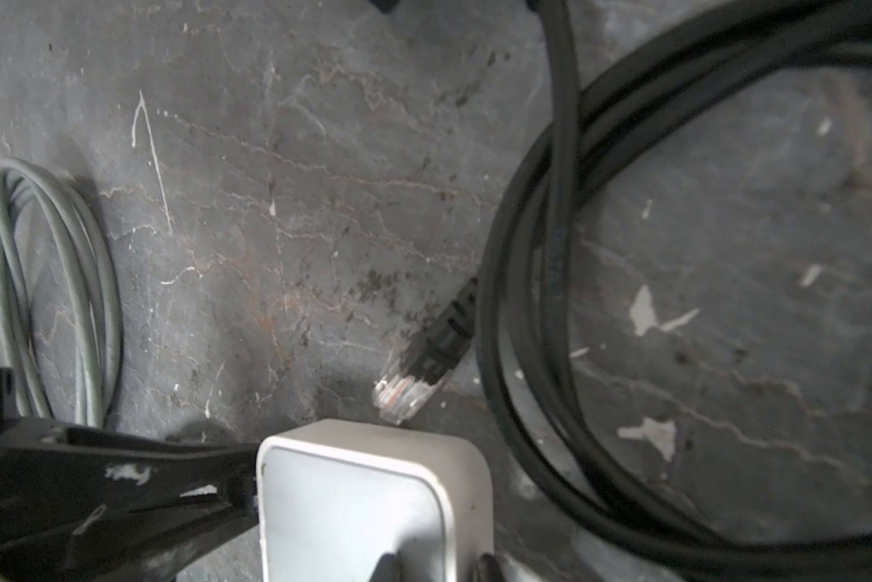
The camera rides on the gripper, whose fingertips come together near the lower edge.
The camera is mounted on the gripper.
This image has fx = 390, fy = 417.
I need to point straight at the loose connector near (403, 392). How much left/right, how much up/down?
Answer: Left 8 mm, then up 30 mm
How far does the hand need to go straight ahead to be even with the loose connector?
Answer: ~28 mm
